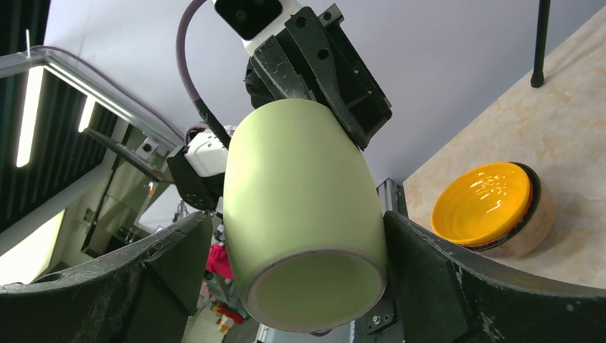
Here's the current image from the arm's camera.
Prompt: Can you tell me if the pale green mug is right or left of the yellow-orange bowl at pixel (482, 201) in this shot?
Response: left

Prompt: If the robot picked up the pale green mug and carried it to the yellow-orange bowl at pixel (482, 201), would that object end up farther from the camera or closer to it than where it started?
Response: farther

